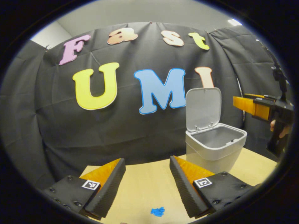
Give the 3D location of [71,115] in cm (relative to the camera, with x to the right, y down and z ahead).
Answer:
(-55.2, 2.3, 55.2)

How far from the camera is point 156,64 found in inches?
25.75

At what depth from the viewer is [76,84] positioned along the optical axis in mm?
547

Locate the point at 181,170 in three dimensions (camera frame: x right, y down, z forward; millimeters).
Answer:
(38, 75, 91)

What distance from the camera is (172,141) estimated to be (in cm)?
71.2

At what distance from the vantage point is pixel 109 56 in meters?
0.598

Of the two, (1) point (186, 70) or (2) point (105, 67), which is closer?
(2) point (105, 67)

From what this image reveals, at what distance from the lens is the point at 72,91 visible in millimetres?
547

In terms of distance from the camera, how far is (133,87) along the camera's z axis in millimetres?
642

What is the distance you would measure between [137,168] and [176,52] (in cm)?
104.9

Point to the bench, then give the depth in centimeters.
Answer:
[148, 186], 37.7 centimeters

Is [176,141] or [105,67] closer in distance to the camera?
[105,67]

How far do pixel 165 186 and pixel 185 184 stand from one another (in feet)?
1.542

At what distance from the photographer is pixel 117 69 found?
0.614m

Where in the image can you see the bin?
(214, 146)

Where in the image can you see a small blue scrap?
(158,211)

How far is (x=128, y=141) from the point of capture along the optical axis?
64.9cm

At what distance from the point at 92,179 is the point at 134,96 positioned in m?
0.613

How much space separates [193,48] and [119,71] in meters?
0.746

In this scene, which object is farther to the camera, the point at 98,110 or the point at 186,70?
the point at 186,70
